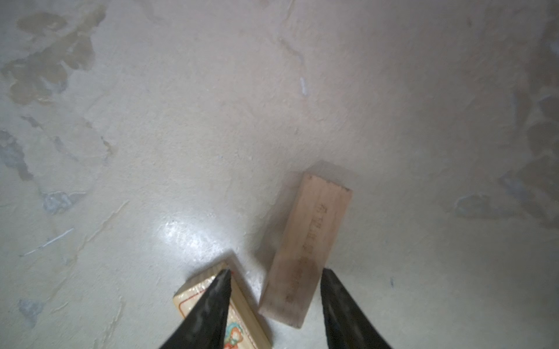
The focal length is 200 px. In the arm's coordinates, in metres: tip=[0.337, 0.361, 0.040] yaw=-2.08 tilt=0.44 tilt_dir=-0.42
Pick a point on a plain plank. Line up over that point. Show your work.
Plain plank: at (314, 236)
Going straight down, the gripper lands at: (274, 273)
Gap right in the image: about 0.021 m
Gap up in the image: about 0.018 m
Image right, in the arm's axes = (cos(yaw), sin(yaw)) = (cos(-2.08), sin(-2.08)) = (-0.487, -0.873)
Image up, in the arm's axes = (-sin(yaw), cos(yaw)) = (0.873, -0.487)
Move = gap right * image right + gap up * image up = 0.021 * (-0.487, -0.873) + 0.018 * (0.873, -0.487) = (0.005, -0.027) m
Target = tip + move = (0.337, 0.361) + (0.005, -0.027) = (0.342, 0.334) m
Length of the move = sqrt(0.005^2 + (-0.027)^2) = 0.027 m
Lined up before moving (within 0.02 m)? 0.027 >= 0.02, so no
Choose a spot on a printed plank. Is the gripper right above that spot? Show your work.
Printed plank: at (242, 314)
Going straight down, the gripper lands at: (274, 273)
Gap right in the image: about -0.018 m
Gap up in the image: about -0.024 m
Image right, in the arm's axes = (cos(yaw), sin(yaw)) = (cos(-2.08), sin(-2.08)) = (-0.487, -0.873)
Image up, in the arm's axes = (-sin(yaw), cos(yaw)) = (0.873, -0.487)
Move = gap right * image right + gap up * image up = -0.018 * (-0.487, -0.873) + (-0.024) * (0.873, -0.487) = (-0.012, 0.027) m
Target = tip + move = (0.337, 0.361) + (-0.012, 0.027) = (0.325, 0.388) m
Length of the move = sqrt((-0.012)^2 + 0.027^2) = 0.030 m
Lined up (within 0.02 m)? 0.030 >= 0.02, so no
